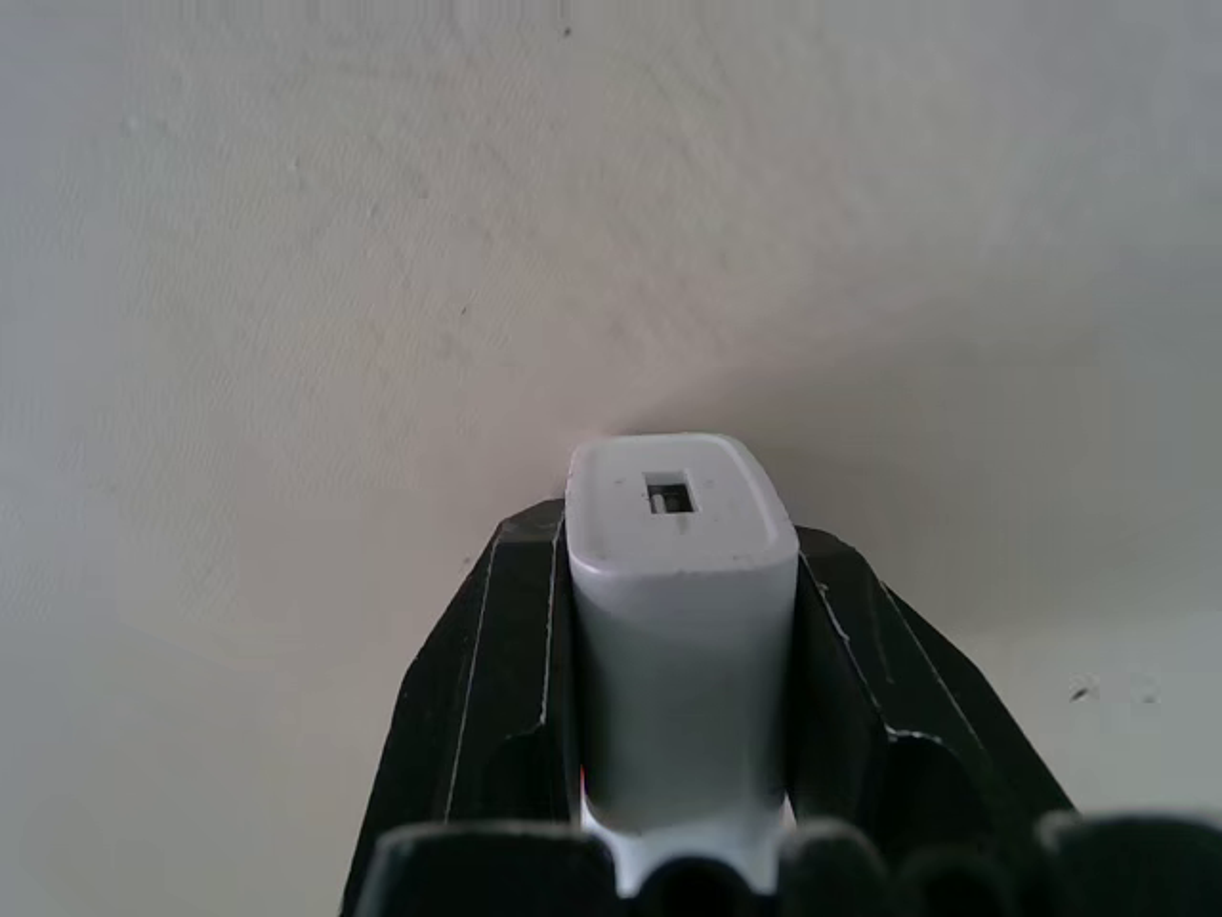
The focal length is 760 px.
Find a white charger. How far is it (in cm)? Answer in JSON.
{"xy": [676, 520], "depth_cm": 7.7}
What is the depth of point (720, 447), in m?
0.086
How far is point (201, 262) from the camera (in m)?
0.095
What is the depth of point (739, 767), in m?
0.075
